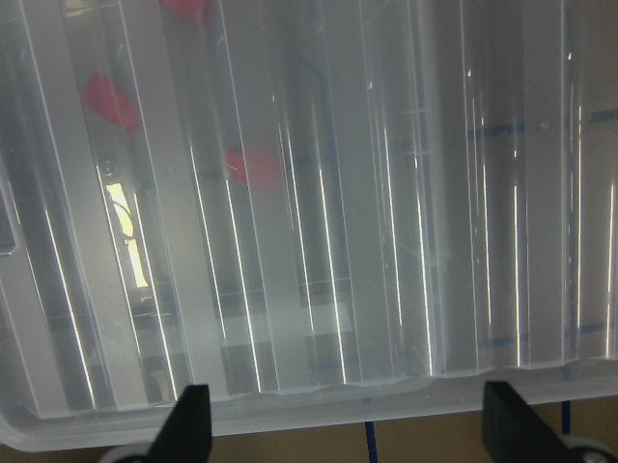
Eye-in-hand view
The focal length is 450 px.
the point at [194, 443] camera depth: 0.127 m
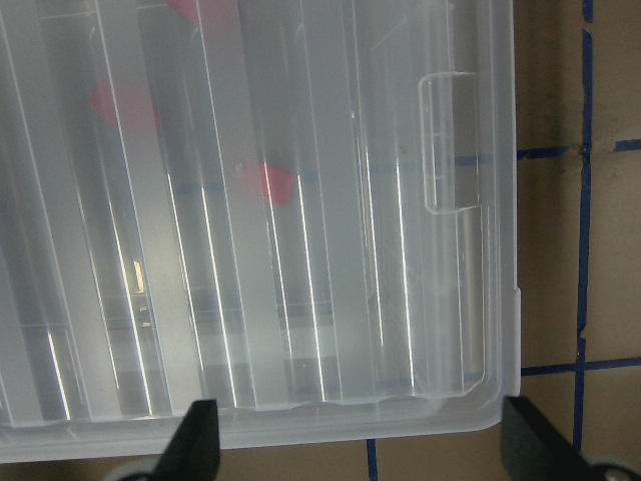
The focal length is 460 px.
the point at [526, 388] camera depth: 0.519 m
